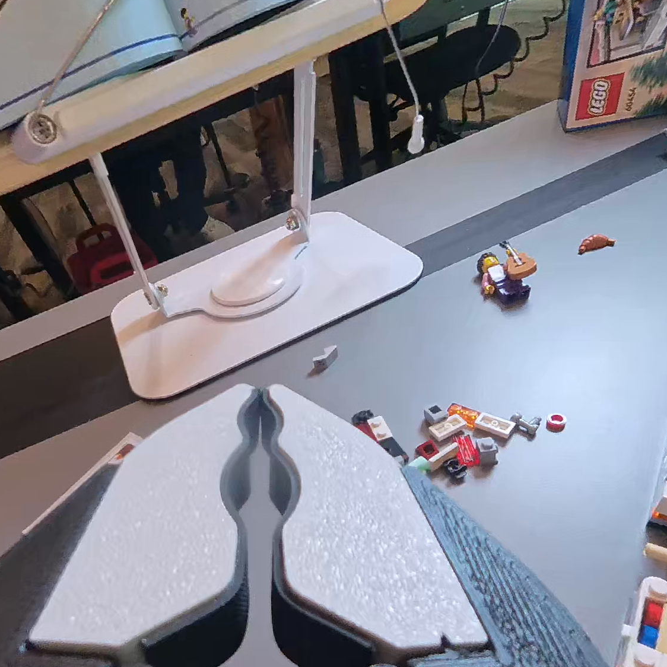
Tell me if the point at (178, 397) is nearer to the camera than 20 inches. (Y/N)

Y

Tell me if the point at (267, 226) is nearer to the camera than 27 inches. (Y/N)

Y

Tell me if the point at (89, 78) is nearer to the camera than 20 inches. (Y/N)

Y

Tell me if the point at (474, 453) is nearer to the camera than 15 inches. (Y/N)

Y

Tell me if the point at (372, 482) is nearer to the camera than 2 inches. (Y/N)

N

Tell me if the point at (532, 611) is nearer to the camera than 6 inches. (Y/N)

Y

